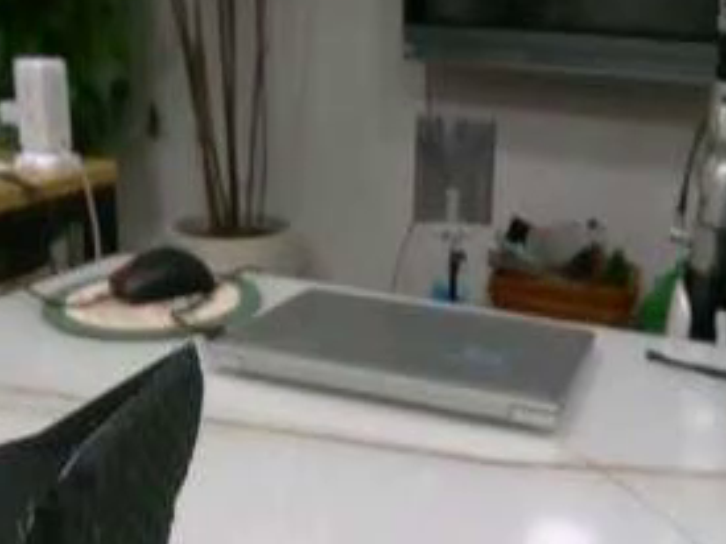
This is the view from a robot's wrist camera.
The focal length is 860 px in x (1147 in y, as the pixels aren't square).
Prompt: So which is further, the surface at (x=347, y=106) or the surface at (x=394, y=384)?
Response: surface at (x=347, y=106)

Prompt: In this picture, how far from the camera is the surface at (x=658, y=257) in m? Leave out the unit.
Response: 2.3

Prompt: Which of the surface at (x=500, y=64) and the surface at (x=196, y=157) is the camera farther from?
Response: surface at (x=196, y=157)

